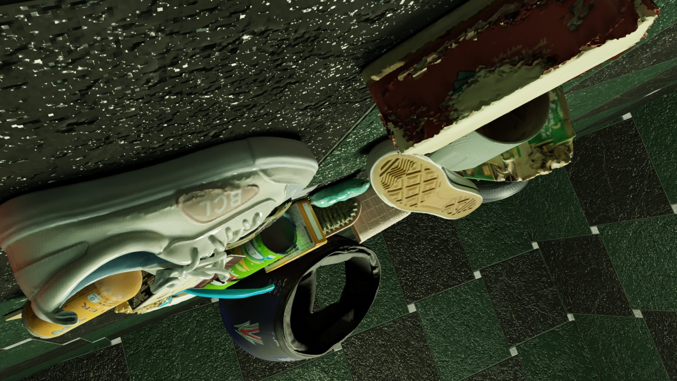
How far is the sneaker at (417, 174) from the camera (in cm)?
66.3
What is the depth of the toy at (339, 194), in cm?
73.3
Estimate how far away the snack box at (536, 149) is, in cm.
59.9
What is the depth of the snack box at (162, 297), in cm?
67.6
